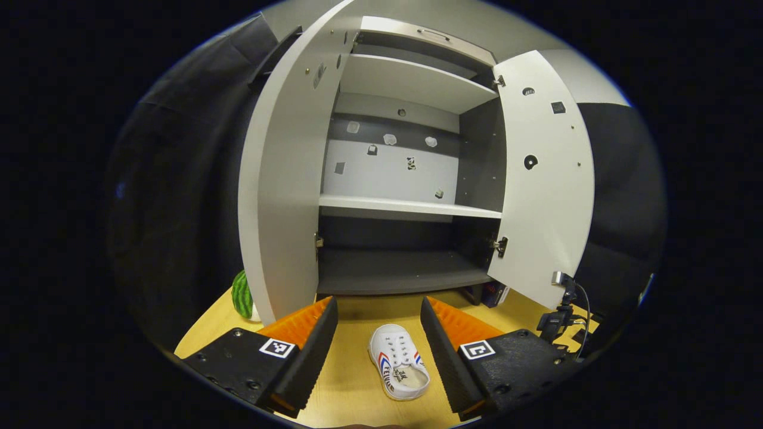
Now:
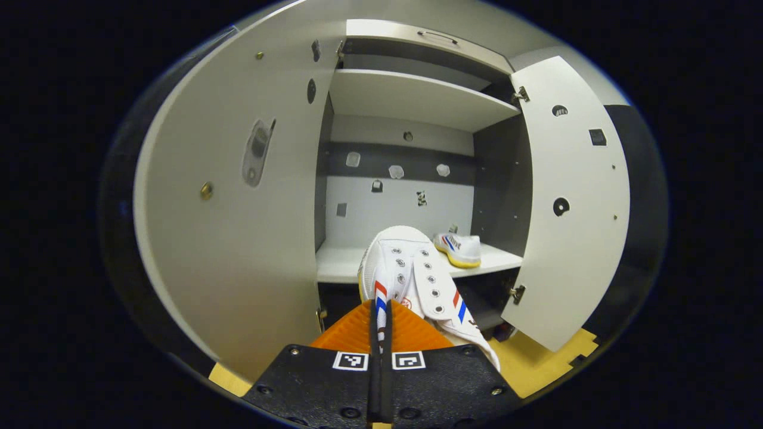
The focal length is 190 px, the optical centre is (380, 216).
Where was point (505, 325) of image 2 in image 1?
[493, 284]
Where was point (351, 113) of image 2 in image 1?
[354, 91]
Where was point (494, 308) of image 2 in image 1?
[480, 267]
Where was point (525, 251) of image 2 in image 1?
[503, 204]
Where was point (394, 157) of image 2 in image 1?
[389, 128]
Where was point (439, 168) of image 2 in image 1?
[427, 139]
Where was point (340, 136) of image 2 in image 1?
[343, 108]
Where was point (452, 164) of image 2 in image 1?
[439, 137]
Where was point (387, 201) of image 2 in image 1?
[381, 163]
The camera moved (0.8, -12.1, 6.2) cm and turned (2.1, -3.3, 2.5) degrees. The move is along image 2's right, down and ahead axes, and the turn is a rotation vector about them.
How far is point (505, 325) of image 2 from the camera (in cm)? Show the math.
Same point in image 1: (493, 284)
Lens distortion: too large to triangulate
Estimated depth ≈ 35.2 cm
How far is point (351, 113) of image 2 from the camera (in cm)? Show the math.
Same point in image 1: (354, 91)
Lens distortion: too large to triangulate
Estimated depth ≈ 46.2 cm
